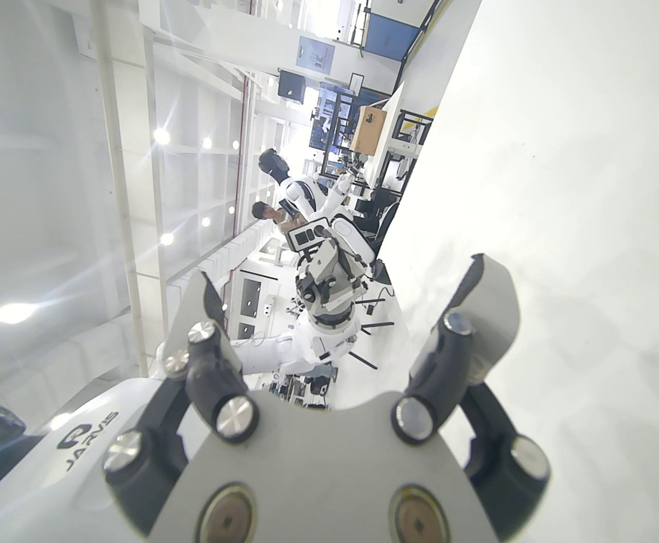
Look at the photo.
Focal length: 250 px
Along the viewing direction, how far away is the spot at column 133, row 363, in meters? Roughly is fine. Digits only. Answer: 4.5
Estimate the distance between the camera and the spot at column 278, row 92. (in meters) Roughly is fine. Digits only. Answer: 4.7
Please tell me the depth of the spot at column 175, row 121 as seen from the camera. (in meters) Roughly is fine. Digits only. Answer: 4.0
